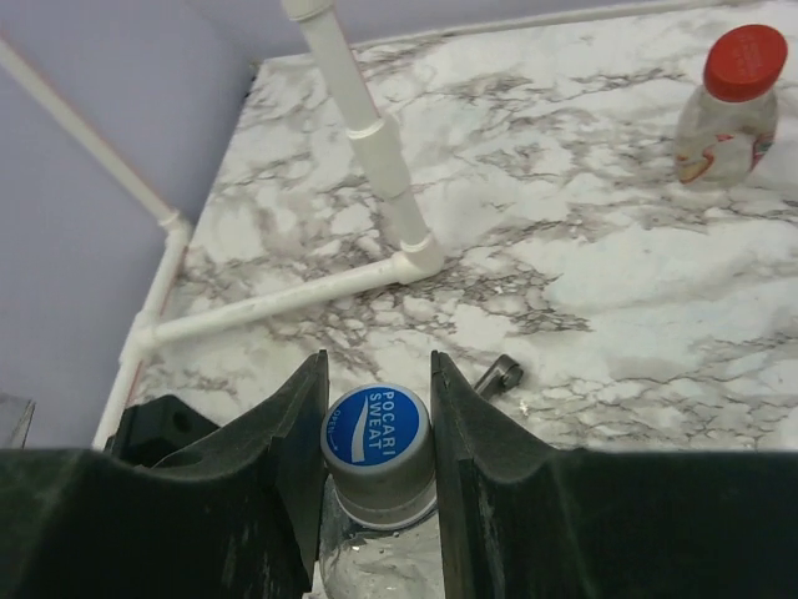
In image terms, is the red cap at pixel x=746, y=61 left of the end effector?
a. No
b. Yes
a
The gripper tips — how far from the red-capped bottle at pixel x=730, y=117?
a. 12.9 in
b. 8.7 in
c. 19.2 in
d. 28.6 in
a
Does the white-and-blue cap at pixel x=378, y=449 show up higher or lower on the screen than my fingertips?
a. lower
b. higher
a
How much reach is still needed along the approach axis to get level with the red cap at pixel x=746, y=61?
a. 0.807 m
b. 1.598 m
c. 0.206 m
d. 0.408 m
c
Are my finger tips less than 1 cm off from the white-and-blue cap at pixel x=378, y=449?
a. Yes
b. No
b
